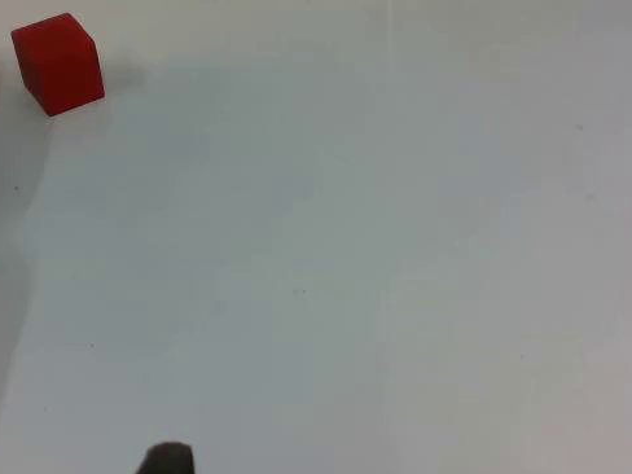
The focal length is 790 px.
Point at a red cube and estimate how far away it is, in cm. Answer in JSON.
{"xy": [57, 62], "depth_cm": 57.9}
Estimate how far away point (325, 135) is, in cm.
59.1
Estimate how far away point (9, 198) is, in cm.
55.2
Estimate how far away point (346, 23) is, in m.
0.69
